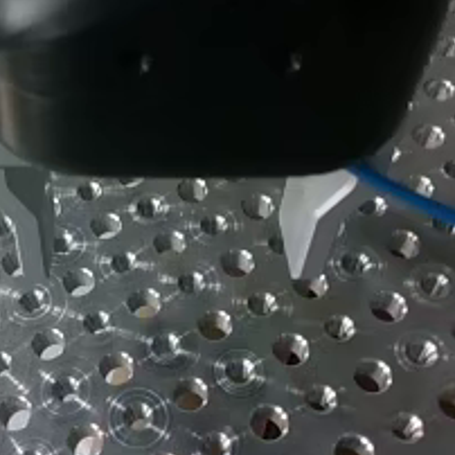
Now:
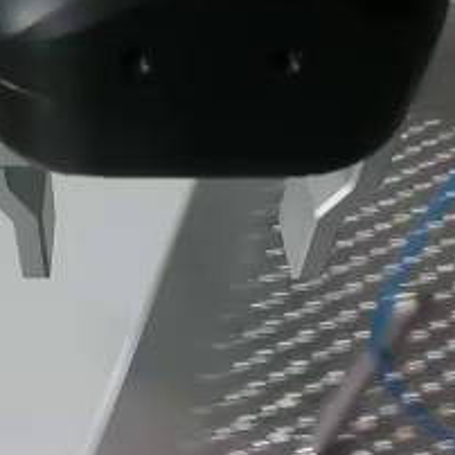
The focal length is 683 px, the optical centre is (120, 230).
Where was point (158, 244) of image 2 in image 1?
out of view
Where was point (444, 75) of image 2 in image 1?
out of view
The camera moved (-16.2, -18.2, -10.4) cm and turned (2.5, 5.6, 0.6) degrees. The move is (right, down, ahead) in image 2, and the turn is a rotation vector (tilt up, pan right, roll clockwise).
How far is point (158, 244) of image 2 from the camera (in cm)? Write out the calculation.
In image 1: out of view, so can't triangulate
Depth by eye ≈ 43.8 cm
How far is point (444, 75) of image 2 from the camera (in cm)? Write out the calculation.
In image 1: out of view, so can't triangulate
Depth by eye ≈ 51.3 cm
